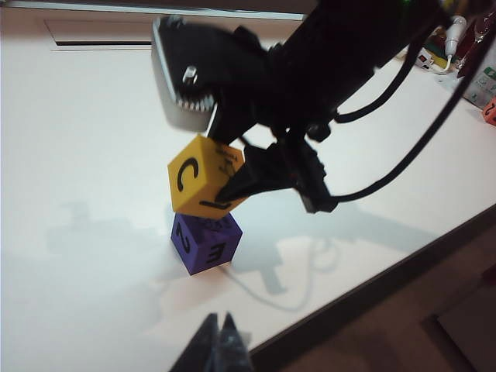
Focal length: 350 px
Identify whether the yellow block at 202,168 is left or right of the gripper in the image.
A) left
B) right
A) left
Along the viewing direction, how far away is the yellow block at 202,168?
A) 29 centimetres
B) 17 centimetres
C) 49 centimetres
D) 10 centimetres
A) 29 centimetres
